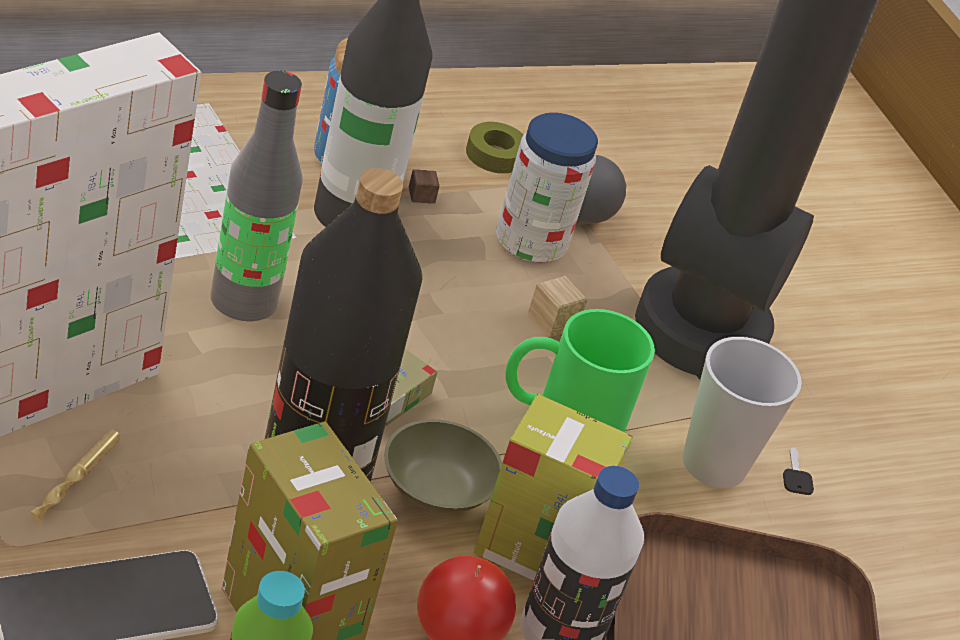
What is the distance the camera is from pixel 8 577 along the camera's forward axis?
135.1cm

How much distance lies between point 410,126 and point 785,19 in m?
0.36

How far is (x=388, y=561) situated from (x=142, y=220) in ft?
1.05

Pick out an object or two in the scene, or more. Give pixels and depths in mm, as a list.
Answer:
- jar (547,187): 1699 mm

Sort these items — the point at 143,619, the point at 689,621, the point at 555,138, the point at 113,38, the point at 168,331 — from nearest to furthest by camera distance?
the point at 143,619 < the point at 689,621 < the point at 168,331 < the point at 555,138 < the point at 113,38

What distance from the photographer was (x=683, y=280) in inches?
66.24

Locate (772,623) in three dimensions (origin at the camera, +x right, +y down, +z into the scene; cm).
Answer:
(23.1, 24.0, 148.4)

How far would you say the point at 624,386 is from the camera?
151.9cm

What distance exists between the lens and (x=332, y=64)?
1754mm

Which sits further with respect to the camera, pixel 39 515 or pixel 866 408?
pixel 866 408

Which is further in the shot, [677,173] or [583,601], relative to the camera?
[677,173]

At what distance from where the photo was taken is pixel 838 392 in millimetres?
1720

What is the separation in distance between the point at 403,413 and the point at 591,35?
2.247 ft

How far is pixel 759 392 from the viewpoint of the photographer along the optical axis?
1.59 metres

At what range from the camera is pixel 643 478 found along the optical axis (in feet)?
5.18

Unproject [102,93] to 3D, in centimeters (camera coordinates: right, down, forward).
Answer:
(-26.2, -15.7, 130.5)

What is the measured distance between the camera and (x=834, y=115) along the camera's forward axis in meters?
2.08

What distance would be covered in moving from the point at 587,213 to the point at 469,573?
52.3cm
